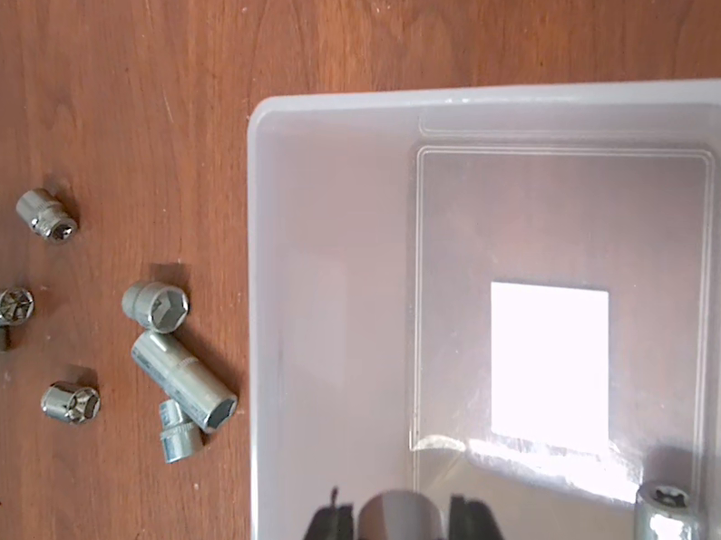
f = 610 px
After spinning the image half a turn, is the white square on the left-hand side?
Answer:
yes
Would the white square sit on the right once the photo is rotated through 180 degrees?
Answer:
no
